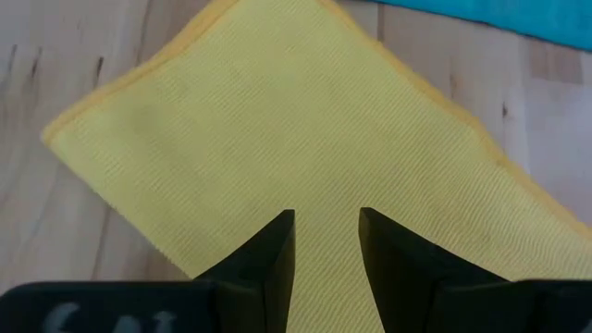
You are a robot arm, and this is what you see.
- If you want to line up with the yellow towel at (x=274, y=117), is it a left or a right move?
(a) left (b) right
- a
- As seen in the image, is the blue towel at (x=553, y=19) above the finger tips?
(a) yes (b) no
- a
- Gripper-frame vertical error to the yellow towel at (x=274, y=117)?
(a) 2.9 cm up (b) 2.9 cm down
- a
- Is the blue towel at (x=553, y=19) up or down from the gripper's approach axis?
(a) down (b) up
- b
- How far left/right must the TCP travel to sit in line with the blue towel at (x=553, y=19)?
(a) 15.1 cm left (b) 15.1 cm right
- b
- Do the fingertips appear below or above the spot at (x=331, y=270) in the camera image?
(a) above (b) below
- a
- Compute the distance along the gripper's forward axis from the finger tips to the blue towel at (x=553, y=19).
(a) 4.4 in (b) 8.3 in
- a
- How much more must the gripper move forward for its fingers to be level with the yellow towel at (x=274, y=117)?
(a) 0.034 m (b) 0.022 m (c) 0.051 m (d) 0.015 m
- c
